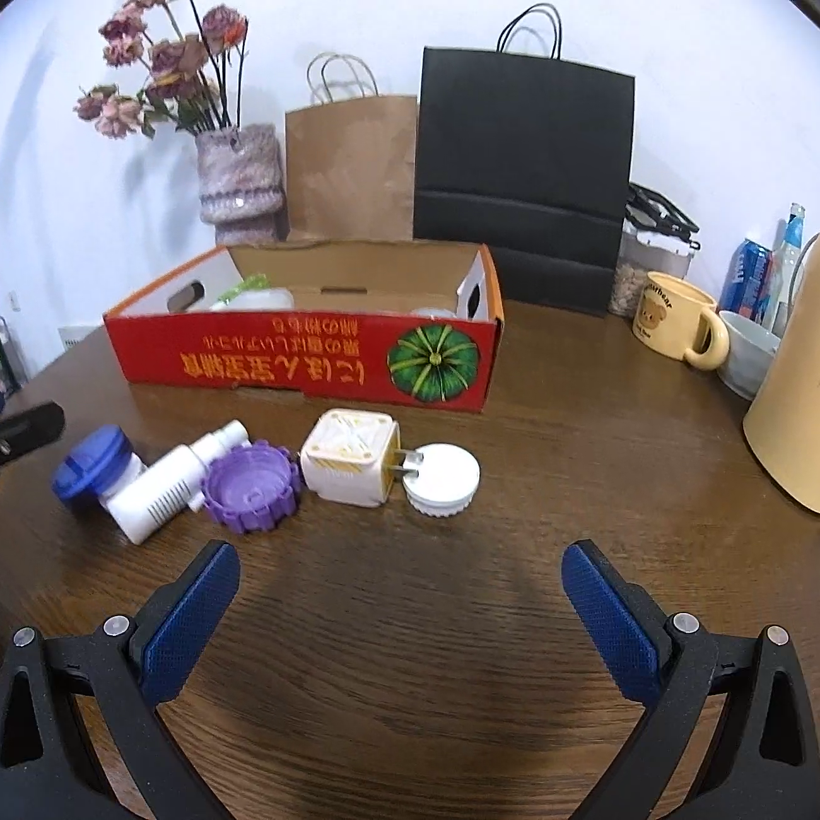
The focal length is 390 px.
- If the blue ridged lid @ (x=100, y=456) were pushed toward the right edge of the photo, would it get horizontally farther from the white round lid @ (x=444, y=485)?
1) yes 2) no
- 2
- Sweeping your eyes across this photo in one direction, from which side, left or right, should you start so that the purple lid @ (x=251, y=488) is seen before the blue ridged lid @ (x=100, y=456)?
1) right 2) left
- 1
